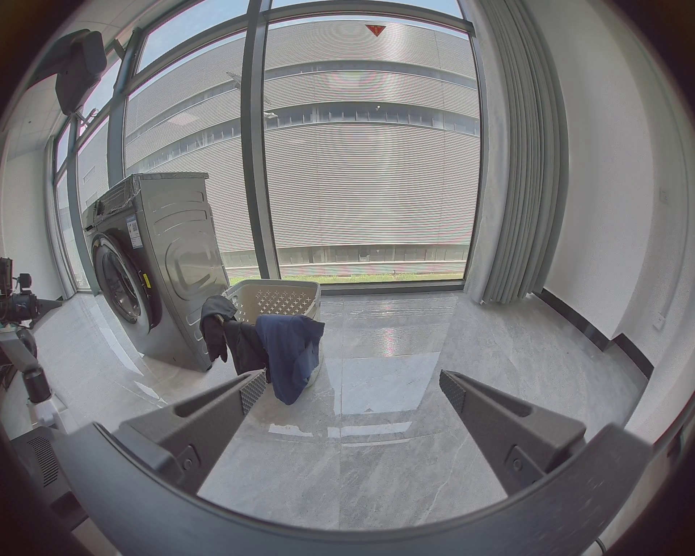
the spot at <466, 362> vs the spot at <345, 128> closest: the spot at <466, 362>
distance from camera to the spot at <411, 220>: 47 inches
the spot at <367, 432> / the spot at <411, 220> distance: 47 inches
extra camera distance the spot at <267, 251> compared to the spot at <367, 432>: 25 inches
the spot at <457, 182> z-depth: 43 inches
3D dist the spot at <393, 287> to the spot at <267, 251>: 35 inches
distance camera to the spot at <393, 287>: 52 inches
